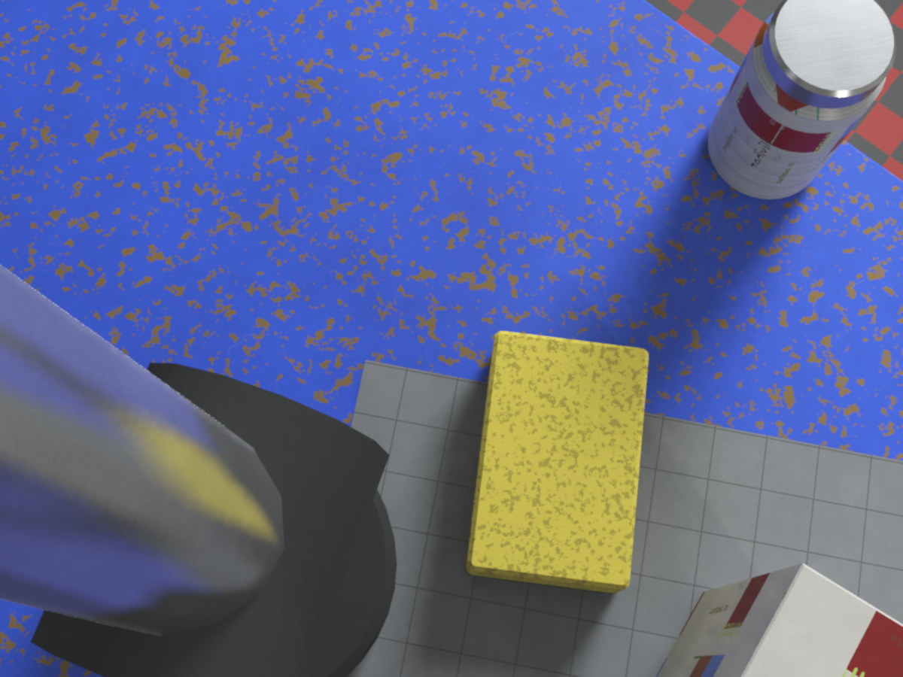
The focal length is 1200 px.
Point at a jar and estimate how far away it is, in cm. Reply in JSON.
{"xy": [800, 93], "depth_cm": 52.3}
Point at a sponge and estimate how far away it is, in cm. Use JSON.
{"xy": [558, 463], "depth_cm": 55.4}
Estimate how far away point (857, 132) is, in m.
1.649
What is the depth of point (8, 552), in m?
0.289
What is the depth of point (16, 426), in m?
0.264
